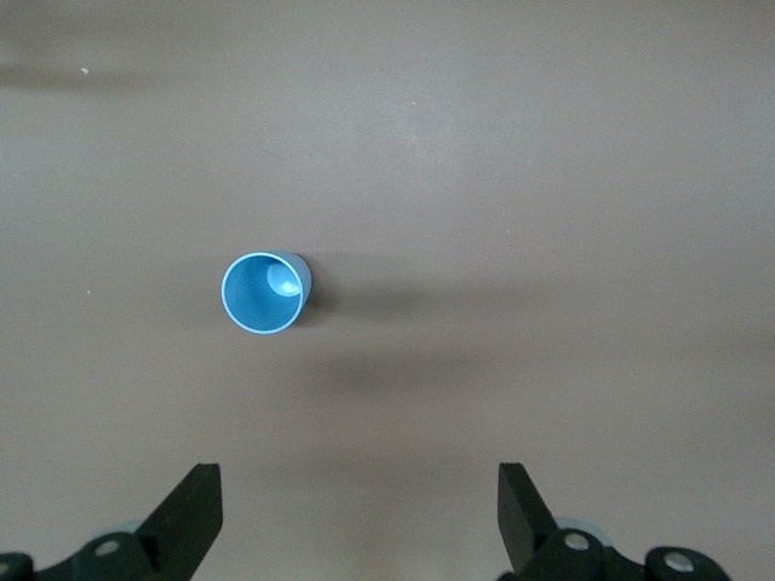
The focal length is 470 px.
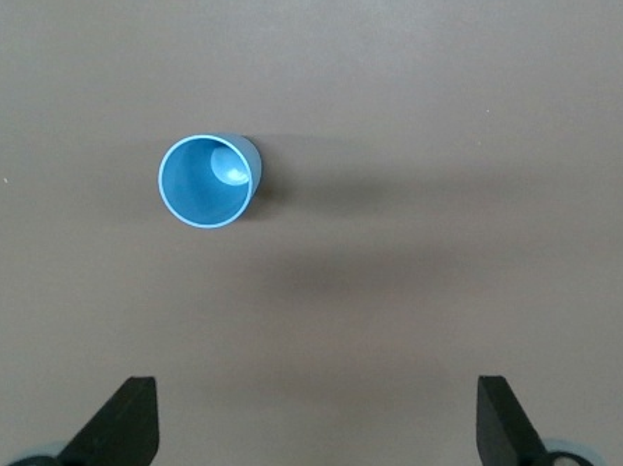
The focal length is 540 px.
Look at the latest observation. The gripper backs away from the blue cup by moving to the right.
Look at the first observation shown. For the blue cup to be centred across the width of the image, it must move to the right.
